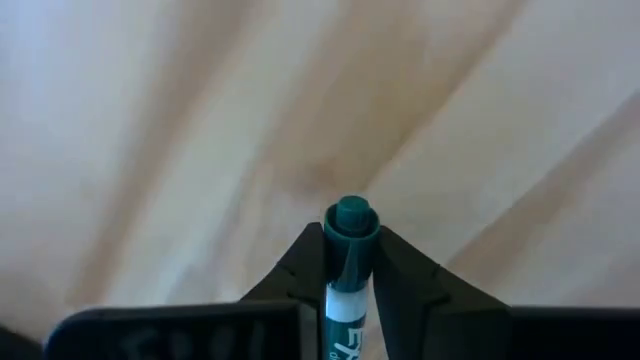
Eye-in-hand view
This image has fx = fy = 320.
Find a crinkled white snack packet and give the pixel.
crinkled white snack packet not found
Does the photo show a teal cap? Return a boolean.
true
